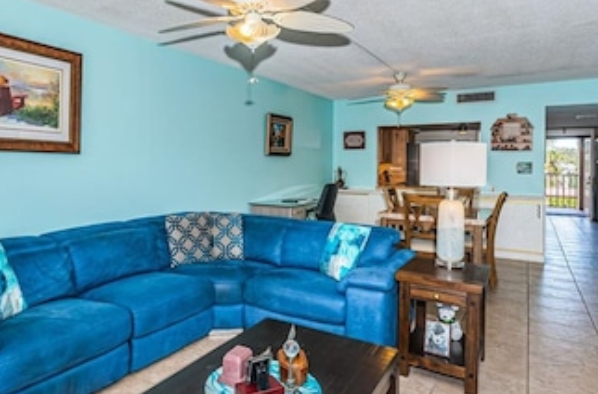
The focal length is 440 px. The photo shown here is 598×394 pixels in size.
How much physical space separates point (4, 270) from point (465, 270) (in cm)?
285

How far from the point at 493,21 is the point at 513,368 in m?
2.51

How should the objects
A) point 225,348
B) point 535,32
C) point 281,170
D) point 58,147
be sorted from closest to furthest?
point 225,348 < point 58,147 < point 535,32 < point 281,170

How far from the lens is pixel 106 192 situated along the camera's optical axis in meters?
3.51

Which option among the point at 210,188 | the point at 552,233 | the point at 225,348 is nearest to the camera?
the point at 225,348

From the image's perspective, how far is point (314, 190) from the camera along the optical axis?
7260mm

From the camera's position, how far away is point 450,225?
314 centimetres

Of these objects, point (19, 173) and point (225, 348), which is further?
point (19, 173)

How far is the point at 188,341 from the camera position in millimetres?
3131

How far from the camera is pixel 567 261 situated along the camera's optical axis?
655 centimetres

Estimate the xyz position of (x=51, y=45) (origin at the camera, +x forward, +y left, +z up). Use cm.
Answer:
(290, 183, 112)

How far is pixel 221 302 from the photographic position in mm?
3390

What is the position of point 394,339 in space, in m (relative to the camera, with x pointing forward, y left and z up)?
(3.13, -0.59, -0.92)

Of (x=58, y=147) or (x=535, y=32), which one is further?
(x=535, y=32)

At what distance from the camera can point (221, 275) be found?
11.4ft

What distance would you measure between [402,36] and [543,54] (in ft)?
5.73

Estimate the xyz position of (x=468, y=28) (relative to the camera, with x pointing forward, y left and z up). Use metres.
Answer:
(3.70, -1.36, 1.41)

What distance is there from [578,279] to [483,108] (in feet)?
8.51

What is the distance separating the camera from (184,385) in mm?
1748

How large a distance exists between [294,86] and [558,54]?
10.1 feet

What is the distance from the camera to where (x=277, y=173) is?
20.0ft

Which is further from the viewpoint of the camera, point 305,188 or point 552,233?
point 552,233

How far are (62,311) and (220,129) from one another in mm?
2807
